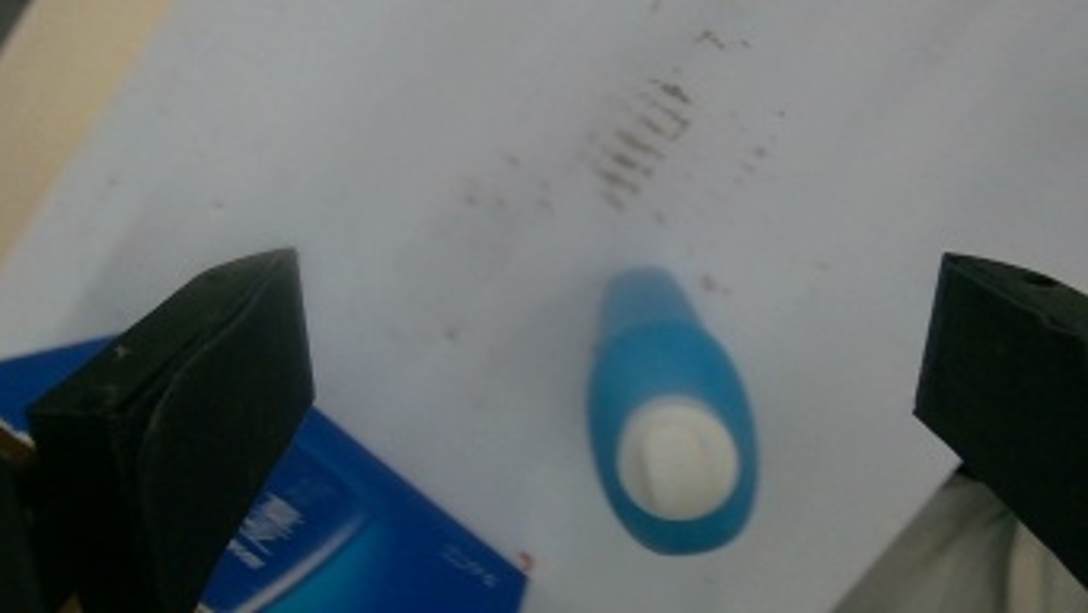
Q: How wide does the white cap measure? Round it.
A: 3 cm
Q: Where along the depth axis is the white cap, counting from the camera? Round it.
A: 20 cm
